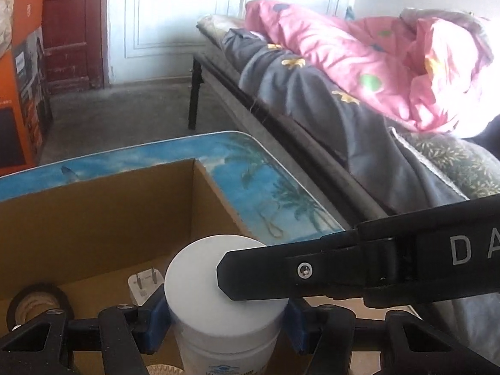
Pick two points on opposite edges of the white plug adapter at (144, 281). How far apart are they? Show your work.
Actual size ≈ 3.0 cm
Edges: (130, 296), (157, 269)
Apparent size = √((157 − 130)² + (296 − 269)²) = 38 px
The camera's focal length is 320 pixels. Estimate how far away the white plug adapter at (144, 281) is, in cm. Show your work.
Distance from the camera = focal length × actual size ÷ apparent size = 320 × 3.0 ÷ 38 = 25.3 cm
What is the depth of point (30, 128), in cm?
104.9
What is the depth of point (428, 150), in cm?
41.3
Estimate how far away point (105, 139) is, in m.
1.333
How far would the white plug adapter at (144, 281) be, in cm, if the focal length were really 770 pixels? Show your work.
Distance from the camera = focal length × actual size ÷ apparent size = 770 × 3.0 ÷ 38 = 60.8 cm
